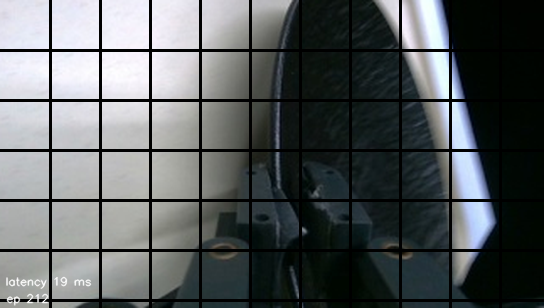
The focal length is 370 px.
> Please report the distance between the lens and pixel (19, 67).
approximately 7.8 cm
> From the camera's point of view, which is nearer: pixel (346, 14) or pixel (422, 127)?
pixel (346, 14)
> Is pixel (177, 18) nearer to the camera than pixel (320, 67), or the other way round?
pixel (177, 18)
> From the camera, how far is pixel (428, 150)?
approximately 23.5 cm
